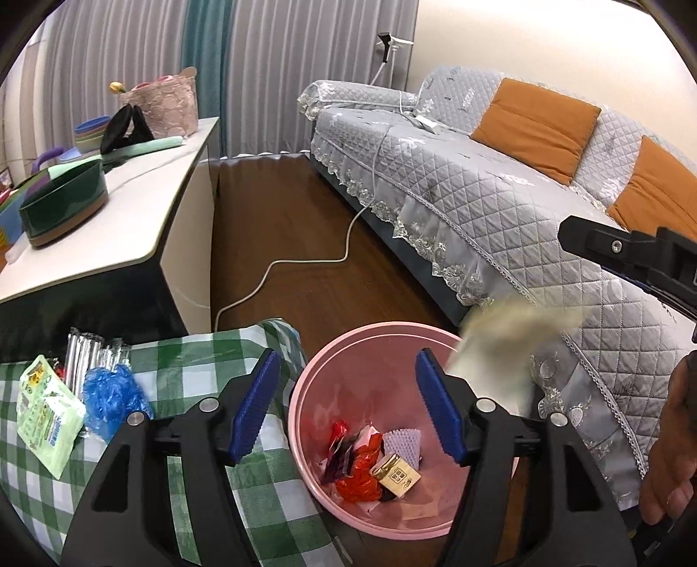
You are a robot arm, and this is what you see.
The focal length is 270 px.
Measured from the camera, the farther of the gold packet located at (396, 473) and the pink bin located at (305, 392) is the gold packet.
In the depth comparison of pixel (133, 374) and pixel (389, 312), the closer one is pixel (133, 374).
Measured from the camera, the closer of the checked cloth located at (196, 362) and pixel (276, 217) is the checked cloth located at (196, 362).
Along the camera's viewing axis, pixel (547, 285) is three hundred sixty-three millimetres out.
The estimated depth of pixel (443, 186) from the camera is five hundred sixty millimetres.
The depth of pixel (203, 288) is three hundred ninety-five millimetres.
In camera coordinates, pixel (261, 131) has a depth of one thousand six hundred sixty-two millimetres.
